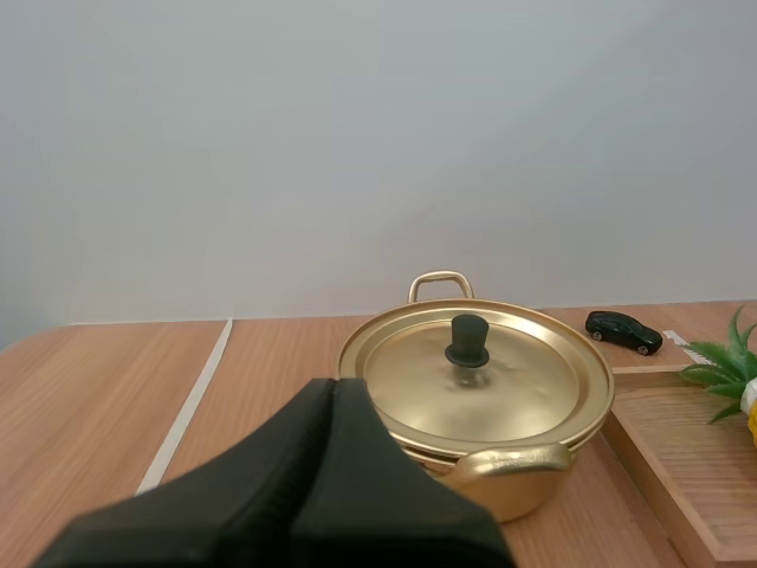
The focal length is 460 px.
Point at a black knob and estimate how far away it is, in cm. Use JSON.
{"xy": [466, 352], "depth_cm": 28.5}
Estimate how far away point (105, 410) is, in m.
0.374
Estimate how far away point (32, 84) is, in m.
0.405
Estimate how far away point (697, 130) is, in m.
0.440
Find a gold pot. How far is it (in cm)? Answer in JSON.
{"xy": [495, 413], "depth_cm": 25.0}
